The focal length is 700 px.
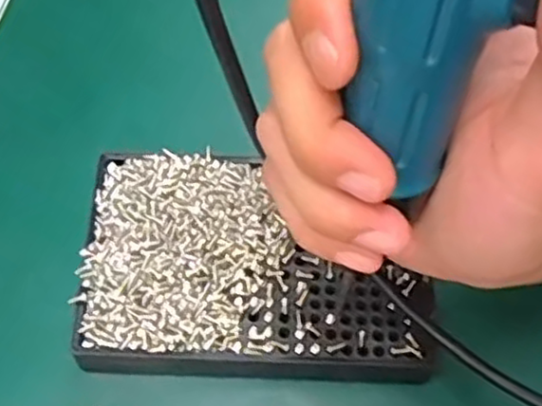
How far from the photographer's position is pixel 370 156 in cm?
18.0

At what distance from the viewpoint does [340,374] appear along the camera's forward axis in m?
0.277

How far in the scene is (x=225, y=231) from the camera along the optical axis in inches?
11.23

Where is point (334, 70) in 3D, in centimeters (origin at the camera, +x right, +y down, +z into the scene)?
(1.5, -3.1, 16.6)

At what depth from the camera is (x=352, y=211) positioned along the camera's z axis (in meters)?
0.191

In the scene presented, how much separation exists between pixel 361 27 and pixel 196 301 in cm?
14.3

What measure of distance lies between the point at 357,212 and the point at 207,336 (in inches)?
4.01

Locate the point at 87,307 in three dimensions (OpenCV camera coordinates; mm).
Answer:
(-70, 40, 266)

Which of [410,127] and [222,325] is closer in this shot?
[410,127]

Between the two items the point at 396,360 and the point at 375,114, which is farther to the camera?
the point at 396,360

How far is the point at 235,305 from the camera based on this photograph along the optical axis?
0.276 m

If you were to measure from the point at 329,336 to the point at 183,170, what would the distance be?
90 mm

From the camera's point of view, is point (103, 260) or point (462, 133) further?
point (103, 260)

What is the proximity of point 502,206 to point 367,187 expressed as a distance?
3.4 cm

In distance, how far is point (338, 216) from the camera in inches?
7.58

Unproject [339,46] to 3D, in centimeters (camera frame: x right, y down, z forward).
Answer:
(1.6, -3.6, 16.4)

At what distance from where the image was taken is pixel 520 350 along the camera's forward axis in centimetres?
28.5

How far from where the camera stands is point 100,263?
0.273m

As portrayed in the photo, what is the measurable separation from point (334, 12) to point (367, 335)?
0.487ft

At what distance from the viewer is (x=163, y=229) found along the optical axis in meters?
0.278

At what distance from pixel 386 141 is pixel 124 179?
0.466 feet
